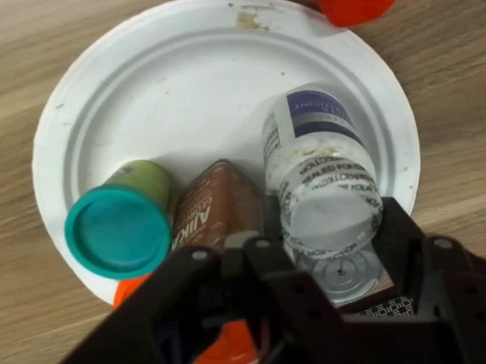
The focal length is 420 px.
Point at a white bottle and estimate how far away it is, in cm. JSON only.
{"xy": [321, 169], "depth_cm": 16.2}
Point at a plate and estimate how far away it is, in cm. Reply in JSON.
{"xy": [181, 95], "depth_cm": 23.2}
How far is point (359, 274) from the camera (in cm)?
21.5
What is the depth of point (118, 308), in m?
0.097
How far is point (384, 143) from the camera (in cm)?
23.8
